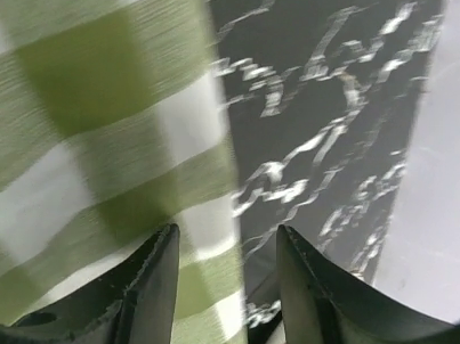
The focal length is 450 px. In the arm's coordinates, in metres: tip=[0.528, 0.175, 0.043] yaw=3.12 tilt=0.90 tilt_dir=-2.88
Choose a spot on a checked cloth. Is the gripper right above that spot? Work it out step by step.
Checked cloth: at (45, 123)
Where the gripper would land: (192, 216)
Offset right in the picture: about -0.038 m
Offset up in the picture: about 0.051 m
Picture right, in the arm's axes = (cos(yaw), sin(yaw)) = (cos(3.12), sin(3.12)) = (-1.000, 0.022)
Picture up, in the arm's axes = (-sin(yaw), cos(yaw)) = (-0.022, -1.000)
Move = offset right * picture right + offset up * picture up = -0.038 * (-1.000, 0.022) + 0.051 * (-0.022, -1.000) = (0.037, -0.052) m
Goal = tip + move = (0.528, 0.175) + (0.037, -0.052) = (0.565, 0.123) m
Length of the move = sqrt(0.037^2 + (-0.052)^2) = 0.064 m
Lined up (within 0.02 m)? 0.064 >= 0.02, so no
